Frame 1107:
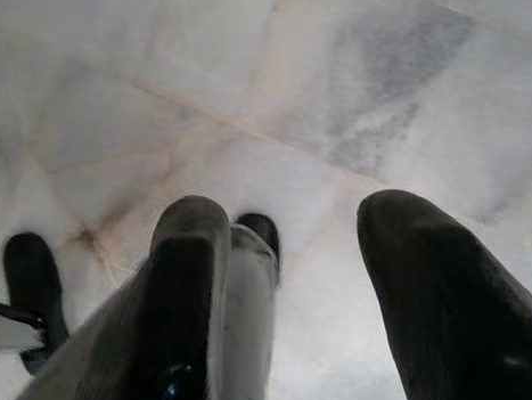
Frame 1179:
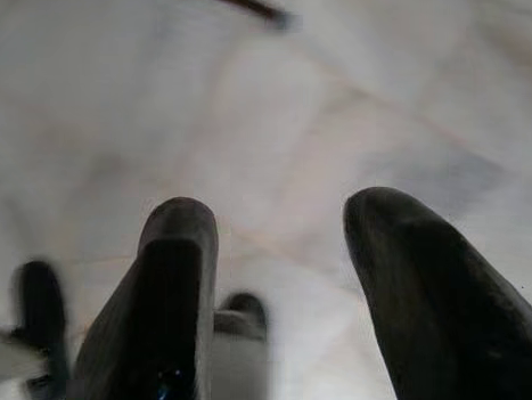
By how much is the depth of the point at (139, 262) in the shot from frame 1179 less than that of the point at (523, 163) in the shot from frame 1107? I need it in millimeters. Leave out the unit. 543
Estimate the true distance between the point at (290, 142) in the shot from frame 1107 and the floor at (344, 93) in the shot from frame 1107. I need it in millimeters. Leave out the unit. 95
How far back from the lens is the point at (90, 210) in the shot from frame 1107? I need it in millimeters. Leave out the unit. 610
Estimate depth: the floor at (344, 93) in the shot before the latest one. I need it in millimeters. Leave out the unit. 609
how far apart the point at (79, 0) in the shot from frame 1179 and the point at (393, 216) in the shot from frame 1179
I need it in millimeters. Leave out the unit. 857
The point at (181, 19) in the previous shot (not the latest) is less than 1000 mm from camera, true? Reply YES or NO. YES
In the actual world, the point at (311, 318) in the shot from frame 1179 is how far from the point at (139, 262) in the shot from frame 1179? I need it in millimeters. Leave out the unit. 568
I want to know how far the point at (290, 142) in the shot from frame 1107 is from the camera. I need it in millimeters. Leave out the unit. 610
